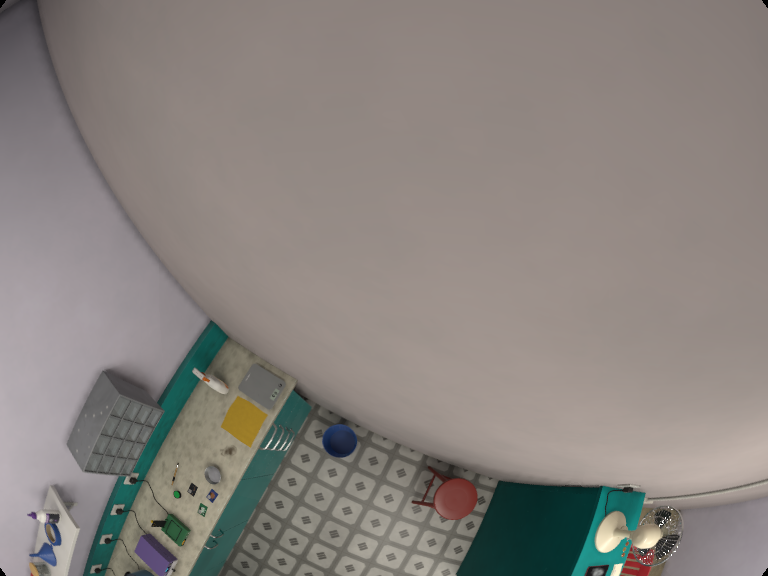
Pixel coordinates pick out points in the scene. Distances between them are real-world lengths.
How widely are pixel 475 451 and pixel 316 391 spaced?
838 mm

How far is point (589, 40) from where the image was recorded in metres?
0.069

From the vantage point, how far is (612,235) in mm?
139

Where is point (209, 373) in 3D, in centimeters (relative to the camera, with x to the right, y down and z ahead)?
(-94.9, 46.5, 131.1)

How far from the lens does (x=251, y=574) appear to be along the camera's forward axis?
1248 millimetres

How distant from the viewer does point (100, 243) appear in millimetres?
586

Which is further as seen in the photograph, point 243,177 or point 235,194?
point 235,194

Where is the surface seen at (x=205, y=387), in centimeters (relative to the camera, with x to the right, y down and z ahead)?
(-95.8, 53.4, 126.7)

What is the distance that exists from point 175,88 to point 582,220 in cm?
37.5

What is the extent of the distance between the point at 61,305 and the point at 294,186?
38.21 inches

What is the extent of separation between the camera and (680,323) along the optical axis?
0.480ft

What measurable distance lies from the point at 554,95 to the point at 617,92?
3.4cm

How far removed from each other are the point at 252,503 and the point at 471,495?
1.447 meters

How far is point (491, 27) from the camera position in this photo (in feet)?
0.288

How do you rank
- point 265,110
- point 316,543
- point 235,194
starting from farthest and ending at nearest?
1. point 316,543
2. point 235,194
3. point 265,110

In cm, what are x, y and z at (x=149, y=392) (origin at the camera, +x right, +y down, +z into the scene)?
(-110.3, 49.2, 96.5)

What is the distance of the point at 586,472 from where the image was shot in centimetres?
66.9

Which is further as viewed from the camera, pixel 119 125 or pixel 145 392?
pixel 145 392

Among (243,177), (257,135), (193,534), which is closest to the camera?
(257,135)

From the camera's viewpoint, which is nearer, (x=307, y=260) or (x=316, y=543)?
(x=307, y=260)

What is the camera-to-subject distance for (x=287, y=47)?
0.132 meters

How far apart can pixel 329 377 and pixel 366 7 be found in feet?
2.983

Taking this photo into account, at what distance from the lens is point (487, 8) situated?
8.0cm
